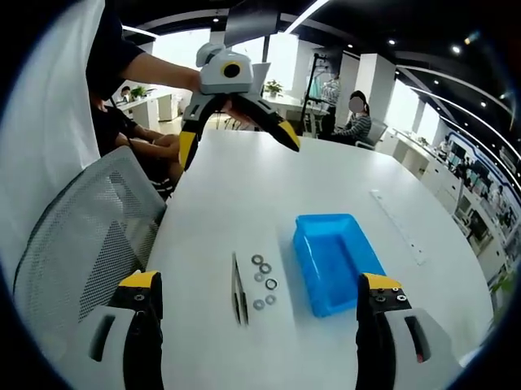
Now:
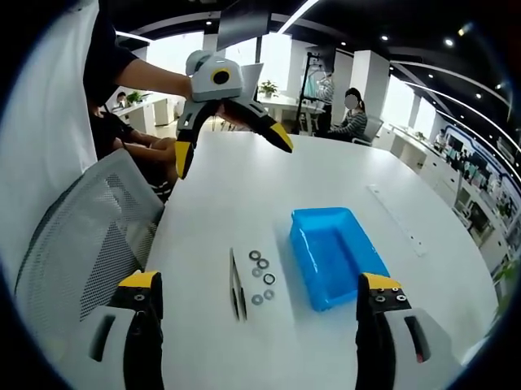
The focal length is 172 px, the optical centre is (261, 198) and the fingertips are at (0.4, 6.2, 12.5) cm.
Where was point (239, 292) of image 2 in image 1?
[241, 296]
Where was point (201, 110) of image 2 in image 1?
[208, 103]
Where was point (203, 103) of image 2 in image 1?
[212, 96]
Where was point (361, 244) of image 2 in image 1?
[363, 251]
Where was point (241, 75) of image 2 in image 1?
[251, 70]
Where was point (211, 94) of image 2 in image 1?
[220, 87]
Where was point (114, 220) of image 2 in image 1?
[115, 219]
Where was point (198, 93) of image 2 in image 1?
[207, 85]
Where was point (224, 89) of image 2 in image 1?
[233, 83]
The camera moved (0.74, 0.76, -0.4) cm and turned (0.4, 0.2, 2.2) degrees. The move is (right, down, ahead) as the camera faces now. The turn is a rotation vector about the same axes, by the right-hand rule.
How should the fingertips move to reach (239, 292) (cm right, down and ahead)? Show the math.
Match in image 1: (241, 296)
Lens distortion: too large to triangulate
Depth by eye ≈ 21.4 cm
Right of the camera ≈ -3.0 cm
Down from the camera ≈ 13.2 cm
From the fingertips = (right, down, depth) − fingertips = (-3.0, 13.2, 21.4) − (0.4, 6.2, 12.5) = (-3.4, 7.0, 8.9) cm
If I closed now, would that point be between the fingertips? no
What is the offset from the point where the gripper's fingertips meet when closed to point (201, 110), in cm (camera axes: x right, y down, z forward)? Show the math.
Match in image 1: (208, 103)
Lens distortion: too large to triangulate
Depth by eye ≈ 21.6 cm
Right of the camera ≈ -8.7 cm
Down from the camera ≈ -12.7 cm
From the fingertips = (right, down, depth) − fingertips = (-8.7, -12.7, 21.6) − (0.4, 6.2, 12.5) = (-9.1, -18.9, 9.1) cm
If I closed now, would that point be between the fingertips? no
